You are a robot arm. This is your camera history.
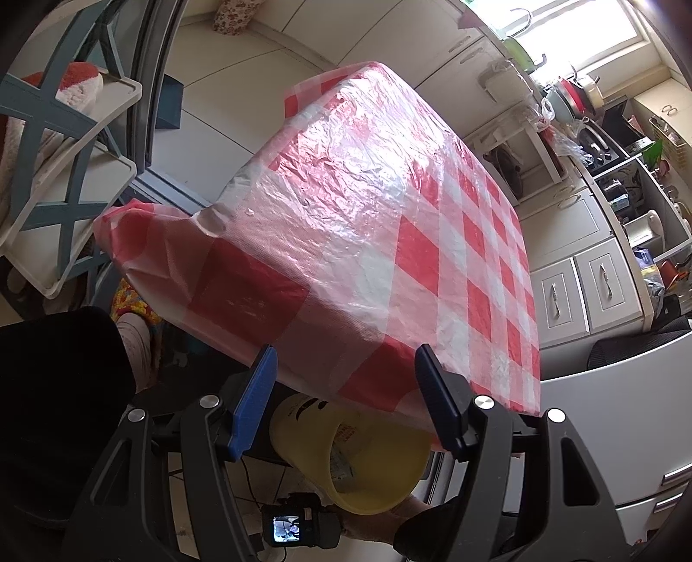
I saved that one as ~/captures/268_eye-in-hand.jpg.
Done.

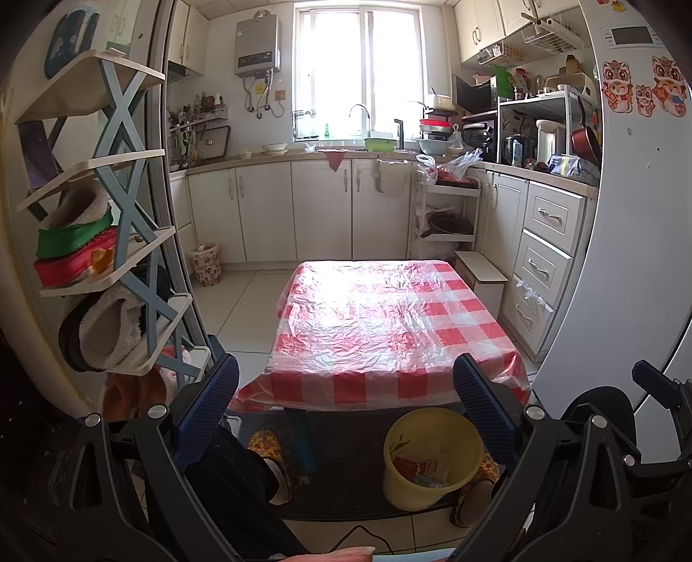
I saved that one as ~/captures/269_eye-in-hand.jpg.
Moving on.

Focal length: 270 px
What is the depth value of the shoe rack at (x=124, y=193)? approximately 28.5 centimeters
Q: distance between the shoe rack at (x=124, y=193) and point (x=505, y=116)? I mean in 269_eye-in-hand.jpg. approximately 186.0 centimeters
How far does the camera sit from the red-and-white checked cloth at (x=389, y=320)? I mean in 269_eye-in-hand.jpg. approximately 59.2 centimeters
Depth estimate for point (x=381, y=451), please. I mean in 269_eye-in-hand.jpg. approximately 68.9 centimeters
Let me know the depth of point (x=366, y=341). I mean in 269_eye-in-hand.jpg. approximately 52.6 centimeters
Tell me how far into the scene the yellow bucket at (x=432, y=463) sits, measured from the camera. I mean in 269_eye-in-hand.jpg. approximately 54.9 centimeters
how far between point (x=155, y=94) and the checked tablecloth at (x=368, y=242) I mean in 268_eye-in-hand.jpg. approximately 49.7 centimeters
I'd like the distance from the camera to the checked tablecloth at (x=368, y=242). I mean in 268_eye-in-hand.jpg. approximately 18.1 centimeters
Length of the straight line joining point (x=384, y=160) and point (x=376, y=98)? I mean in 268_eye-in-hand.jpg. approximately 13.2 centimeters
